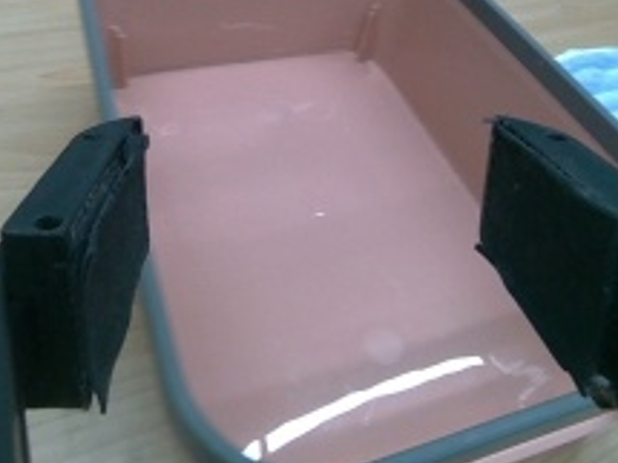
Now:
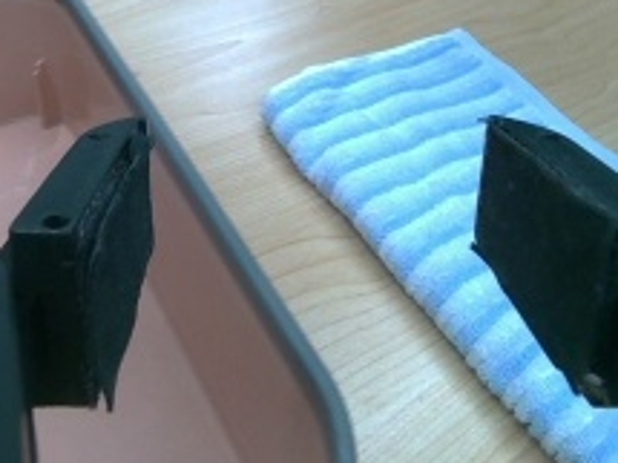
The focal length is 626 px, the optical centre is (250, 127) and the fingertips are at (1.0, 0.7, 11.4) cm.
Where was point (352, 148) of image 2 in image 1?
out of view
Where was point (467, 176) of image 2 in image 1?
out of view
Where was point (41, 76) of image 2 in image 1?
[374, 18]
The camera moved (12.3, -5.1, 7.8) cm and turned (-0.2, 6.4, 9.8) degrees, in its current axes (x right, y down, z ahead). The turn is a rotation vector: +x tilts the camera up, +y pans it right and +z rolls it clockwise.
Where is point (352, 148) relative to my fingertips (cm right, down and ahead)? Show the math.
Match in image 1: out of view, so can't triangulate
Estimated depth ≈ 31.0 cm
Right of the camera = (x − centre x) × depth / focal length = (352 − 250) × 31.0 / 626 = 5.1 cm
Down from the camera = (y − centre y) × depth / focal length = (148 − 127) × 31.0 / 626 = 1.0 cm
Offset = (right, down, depth) − fingertips = (5.1, 1.0, 31.0) − (1.0, 0.7, 11.4) = (4.1, 0.3, 19.6) cm
Between the fingers? no
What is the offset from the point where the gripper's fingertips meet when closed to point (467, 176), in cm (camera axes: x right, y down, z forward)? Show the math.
Match in image 1: out of view, so can't triangulate
Estimated depth ≈ 30.3 cm
Right of the camera = (x − centre x) × depth / focal length = (467 − 250) × 30.3 / 626 = 10.5 cm
Down from the camera = (y − centre y) × depth / focal length = (176 − 127) × 30.3 / 626 = 2.4 cm
Offset = (right, down, depth) − fingertips = (10.5, 2.4, 30.3) − (1.0, 0.7, 11.4) = (9.5, 1.7, 18.9) cm
Between the fingers? no
